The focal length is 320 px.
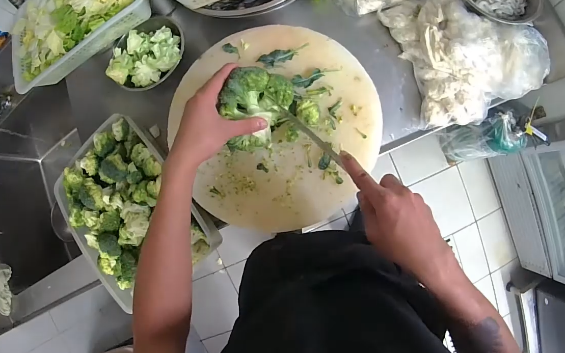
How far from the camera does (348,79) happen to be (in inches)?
20.22

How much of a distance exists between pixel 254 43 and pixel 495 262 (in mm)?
1549

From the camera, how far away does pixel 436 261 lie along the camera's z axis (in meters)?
0.30

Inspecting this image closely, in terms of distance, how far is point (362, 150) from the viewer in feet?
1.64

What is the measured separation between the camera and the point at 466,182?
4.480 feet

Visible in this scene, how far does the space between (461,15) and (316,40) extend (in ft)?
0.96

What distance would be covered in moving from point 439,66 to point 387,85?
11.9 centimetres

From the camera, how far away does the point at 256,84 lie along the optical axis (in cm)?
40.9

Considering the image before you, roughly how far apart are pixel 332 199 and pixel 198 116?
24.1 cm

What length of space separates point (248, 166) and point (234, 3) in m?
0.34

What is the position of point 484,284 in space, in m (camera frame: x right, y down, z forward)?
(1.067, 0.541, 1.339)

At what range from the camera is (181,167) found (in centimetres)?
36.0

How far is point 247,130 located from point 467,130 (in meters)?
0.81

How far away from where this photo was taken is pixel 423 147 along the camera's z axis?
4.470 feet

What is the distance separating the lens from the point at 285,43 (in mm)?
523

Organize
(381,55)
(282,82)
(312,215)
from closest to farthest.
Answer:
1. (282,82)
2. (312,215)
3. (381,55)

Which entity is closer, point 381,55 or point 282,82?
point 282,82

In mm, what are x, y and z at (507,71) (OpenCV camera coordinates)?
(477, -242, 523)

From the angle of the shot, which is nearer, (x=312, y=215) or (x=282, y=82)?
(x=282, y=82)

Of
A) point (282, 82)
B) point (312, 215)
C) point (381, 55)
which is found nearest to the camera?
point (282, 82)

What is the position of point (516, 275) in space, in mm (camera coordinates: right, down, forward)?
(1248, 489, 1274)

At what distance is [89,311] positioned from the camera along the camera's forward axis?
3.475 feet
